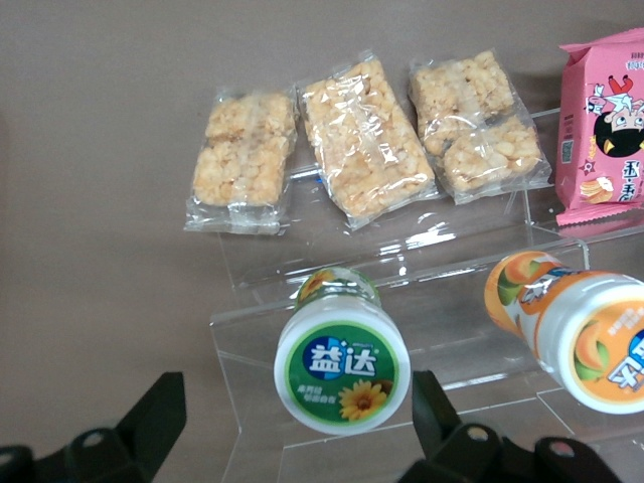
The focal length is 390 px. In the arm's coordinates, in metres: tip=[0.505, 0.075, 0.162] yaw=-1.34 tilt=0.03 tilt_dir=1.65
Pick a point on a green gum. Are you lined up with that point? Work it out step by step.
Green gum: pixel (340, 360)
Going straight down, the gripper lands at: (302, 375)
Error right in the picture ≈ 0.016 m
Error up in the picture ≈ 0.007 m
Picture right, in the arm's axes = (cos(yaw), sin(yaw)) = (cos(-1.34), sin(-1.34)) = (0.229, -0.973)
Picture up, in the arm's axes = (-sin(yaw), cos(yaw)) = (0.973, 0.229)
Move = error right × picture right + error up × picture up = 0.016 × (0.229, -0.973) + 0.007 × (0.973, 0.229) = (0.010, -0.014) m
Goal = tip + move = (0.505, 0.075) + (0.010, -0.014) = (0.515, 0.061) m
Length of the move = √(0.010² + (-0.014)²) = 0.017 m
Lined up (within 0.02 m)? 0.017 < 0.02, so yes
